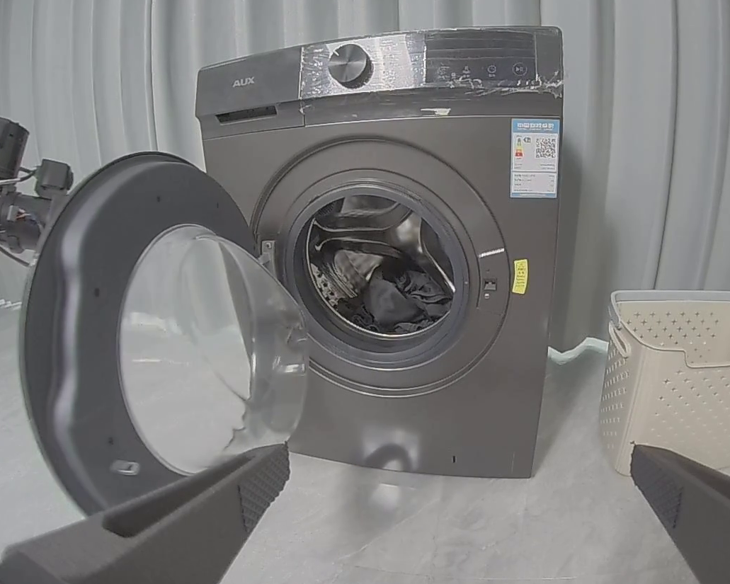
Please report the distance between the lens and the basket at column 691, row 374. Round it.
19 in, roughly.

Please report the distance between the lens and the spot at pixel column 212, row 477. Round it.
3 in, roughly.

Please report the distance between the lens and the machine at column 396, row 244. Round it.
33 in, roughly.

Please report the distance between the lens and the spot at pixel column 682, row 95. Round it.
27 in, roughly.

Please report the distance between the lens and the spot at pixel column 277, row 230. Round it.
25 in, roughly.

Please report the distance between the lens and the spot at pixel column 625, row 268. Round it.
37 in, roughly.

